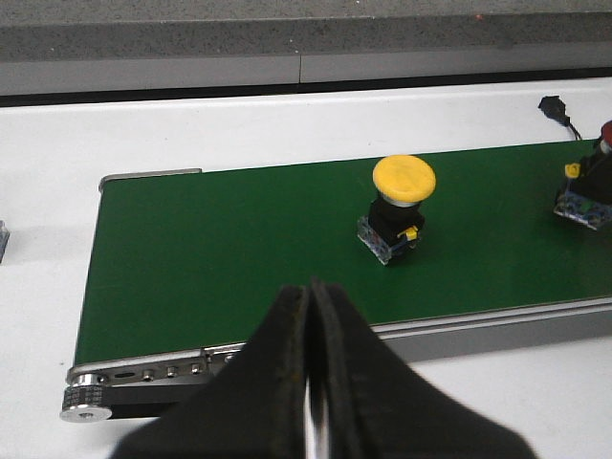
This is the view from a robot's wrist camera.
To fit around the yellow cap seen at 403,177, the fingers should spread 1.4 in.
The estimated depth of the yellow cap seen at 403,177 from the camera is 11.0 in.
